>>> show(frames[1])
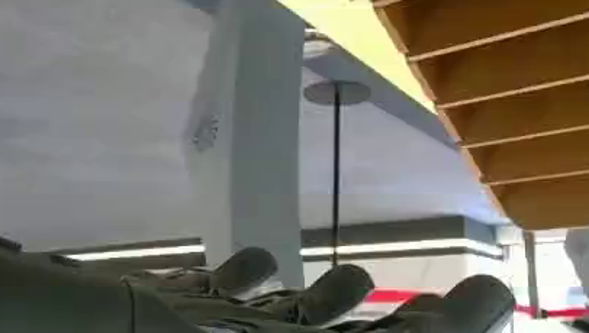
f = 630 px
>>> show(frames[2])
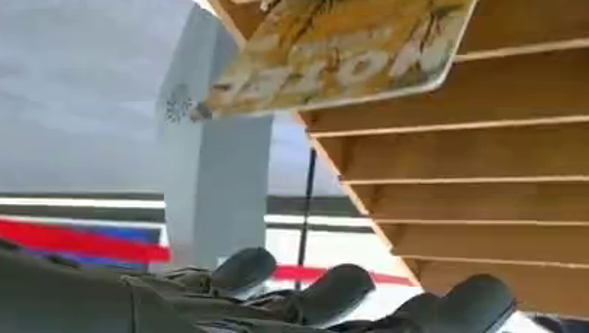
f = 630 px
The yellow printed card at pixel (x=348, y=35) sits 13 centimetres from the camera.
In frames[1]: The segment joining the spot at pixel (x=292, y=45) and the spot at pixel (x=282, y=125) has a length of 20 centimetres.
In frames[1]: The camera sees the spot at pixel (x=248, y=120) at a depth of 139 centimetres.
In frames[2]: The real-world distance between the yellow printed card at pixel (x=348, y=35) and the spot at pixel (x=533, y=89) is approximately 6 centimetres.
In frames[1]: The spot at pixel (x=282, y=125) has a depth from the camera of 146 centimetres.
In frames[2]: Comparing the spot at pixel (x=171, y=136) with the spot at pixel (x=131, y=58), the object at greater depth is the spot at pixel (x=131, y=58).
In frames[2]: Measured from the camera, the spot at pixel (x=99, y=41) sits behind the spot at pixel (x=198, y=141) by 123 centimetres.
